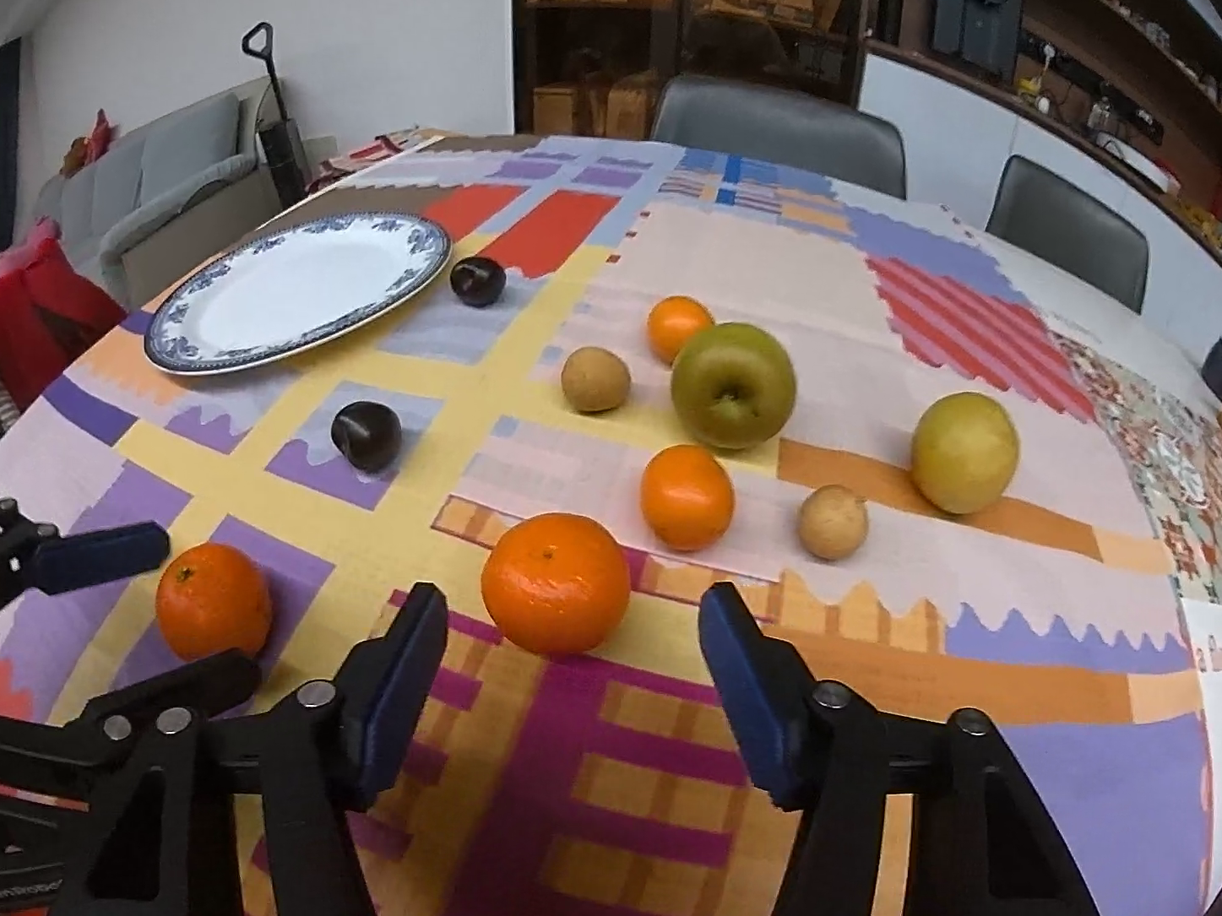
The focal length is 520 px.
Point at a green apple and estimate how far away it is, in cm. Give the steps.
Pixel: (731, 383)
Opposite edges: (711, 327), (754, 445)
Span in the image = √((754 - 711)² + (445 - 327)²) = 126 px
Actual span ≈ 4.6 cm
Depth = focal length · actual span / span in the image = 520 · 4.6 / 126 = 19.0 cm
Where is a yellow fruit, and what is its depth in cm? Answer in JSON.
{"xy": [966, 444], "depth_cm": 15.7}
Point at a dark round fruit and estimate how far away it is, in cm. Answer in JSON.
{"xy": [365, 429], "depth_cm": 18.2}
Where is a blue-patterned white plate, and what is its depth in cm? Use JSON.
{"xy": [295, 288], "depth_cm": 30.4}
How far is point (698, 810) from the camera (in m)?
0.112
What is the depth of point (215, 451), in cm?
20.2
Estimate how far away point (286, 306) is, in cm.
28.6
